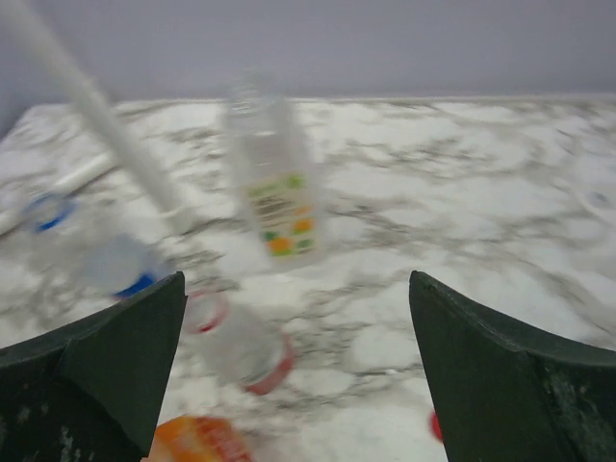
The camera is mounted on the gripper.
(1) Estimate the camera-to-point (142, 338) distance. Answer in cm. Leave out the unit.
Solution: 11.2
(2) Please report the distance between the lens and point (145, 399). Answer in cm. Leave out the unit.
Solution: 11.3
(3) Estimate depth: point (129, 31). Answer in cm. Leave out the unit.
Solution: 57.7
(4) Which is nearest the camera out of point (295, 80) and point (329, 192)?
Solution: point (329, 192)
